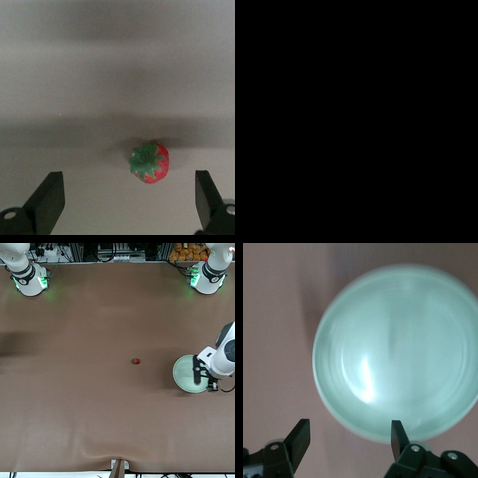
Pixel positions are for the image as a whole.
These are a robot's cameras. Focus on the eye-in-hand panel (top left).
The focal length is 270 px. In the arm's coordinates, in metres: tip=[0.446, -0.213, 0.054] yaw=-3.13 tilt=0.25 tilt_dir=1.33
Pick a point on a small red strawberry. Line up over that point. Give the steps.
Small red strawberry: at (150, 162)
Going straight down, the gripper lands at: (137, 131)
Offset right in the picture ≈ 0.011 m
Offset up in the picture ≈ -0.014 m
Picture right, in the arm's axes = (cos(yaw), sin(yaw)) = (cos(-3.13), sin(-3.13)) = (-1.000, -0.012)
Picture up, in the arm's axes = (-sin(yaw), cos(yaw)) = (0.012, -1.000)
Move = offset right × picture right + offset up × picture up = 0.011 × (-1.000, -0.012) + (-0.014) × (0.012, -1.000) = (-0.011, 0.014) m
Goal = tip + move = (0.446, -0.213) + (-0.011, 0.014) = (0.435, -0.199) m
Length of the move = √((-0.011)² + 0.014²) = 0.018 m
Lined up before the move (within 0.02 m)? 0.018 < 0.02, so yes
